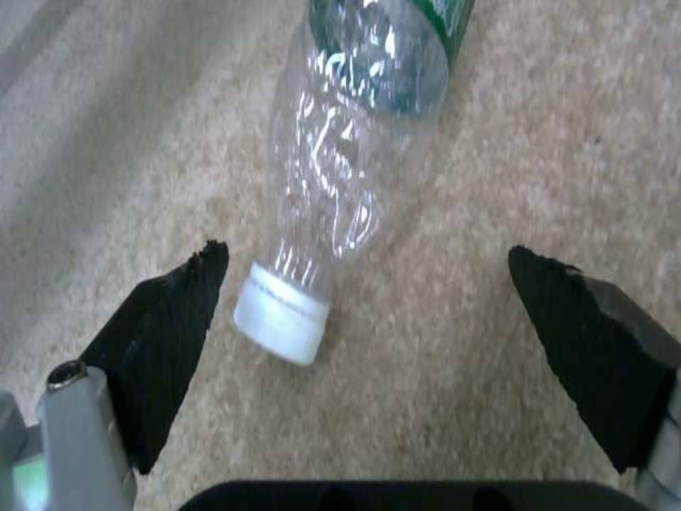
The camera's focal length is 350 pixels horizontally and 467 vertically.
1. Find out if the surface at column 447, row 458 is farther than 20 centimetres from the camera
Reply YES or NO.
NO
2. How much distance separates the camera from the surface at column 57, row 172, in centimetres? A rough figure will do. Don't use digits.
Twenty-two centimetres
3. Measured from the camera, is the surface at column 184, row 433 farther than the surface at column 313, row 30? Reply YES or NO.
YES
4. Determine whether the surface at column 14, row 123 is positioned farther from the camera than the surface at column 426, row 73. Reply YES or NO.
YES
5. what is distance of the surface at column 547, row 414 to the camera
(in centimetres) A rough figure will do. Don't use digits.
Eleven centimetres
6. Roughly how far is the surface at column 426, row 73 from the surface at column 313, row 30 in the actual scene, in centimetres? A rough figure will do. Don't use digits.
Four centimetres
